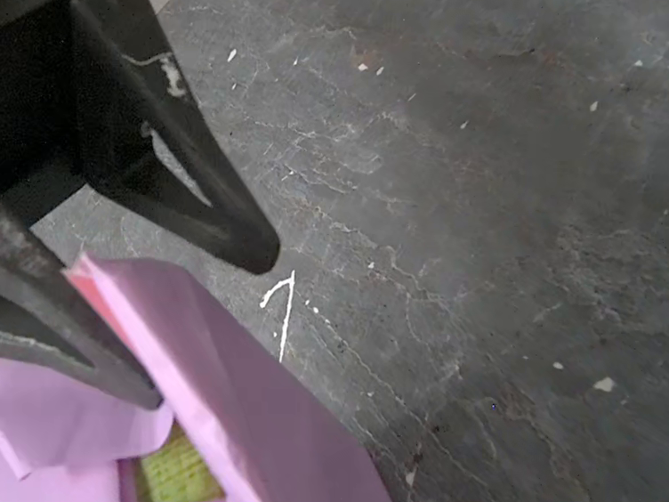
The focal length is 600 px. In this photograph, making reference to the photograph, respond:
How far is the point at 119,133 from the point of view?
165 millimetres

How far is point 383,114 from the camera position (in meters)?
0.330

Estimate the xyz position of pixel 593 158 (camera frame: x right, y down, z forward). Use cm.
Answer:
(10.6, -3.6, 25.6)

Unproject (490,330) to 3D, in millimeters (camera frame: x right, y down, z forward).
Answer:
(61, 30, 247)

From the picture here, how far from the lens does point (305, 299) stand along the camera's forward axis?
303mm

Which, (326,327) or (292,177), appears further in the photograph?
(292,177)

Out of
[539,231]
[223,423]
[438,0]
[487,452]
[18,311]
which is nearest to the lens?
[223,423]

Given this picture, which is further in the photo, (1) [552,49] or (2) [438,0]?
(2) [438,0]

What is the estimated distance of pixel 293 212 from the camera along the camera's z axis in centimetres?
33.3

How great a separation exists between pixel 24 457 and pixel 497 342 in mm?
174

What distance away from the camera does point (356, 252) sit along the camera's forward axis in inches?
11.77

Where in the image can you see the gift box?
[180,481]

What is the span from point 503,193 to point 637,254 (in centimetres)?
6.0

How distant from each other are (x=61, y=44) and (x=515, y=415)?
0.191m

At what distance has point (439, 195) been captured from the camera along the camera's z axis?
0.944 ft

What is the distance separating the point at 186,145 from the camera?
0.144 meters

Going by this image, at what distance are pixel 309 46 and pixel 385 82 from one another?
7.9 cm

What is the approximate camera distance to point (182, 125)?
145mm
